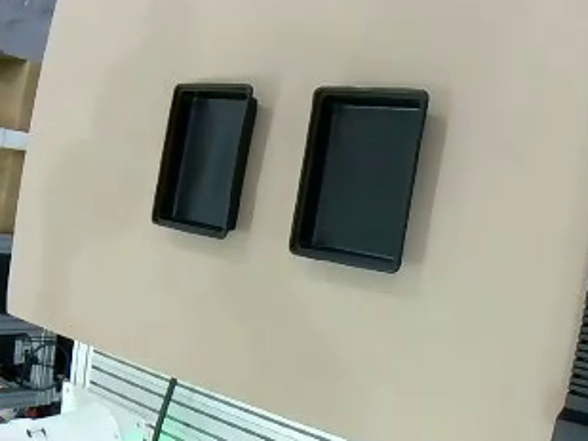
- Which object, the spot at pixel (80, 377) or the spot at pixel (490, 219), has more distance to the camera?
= spot at pixel (80, 377)
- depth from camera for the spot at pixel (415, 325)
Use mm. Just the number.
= 692
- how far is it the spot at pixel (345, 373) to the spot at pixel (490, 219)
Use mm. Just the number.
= 233
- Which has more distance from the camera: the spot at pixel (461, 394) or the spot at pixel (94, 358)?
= spot at pixel (94, 358)
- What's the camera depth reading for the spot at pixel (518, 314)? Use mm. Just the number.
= 629
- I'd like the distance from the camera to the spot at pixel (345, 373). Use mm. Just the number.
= 734
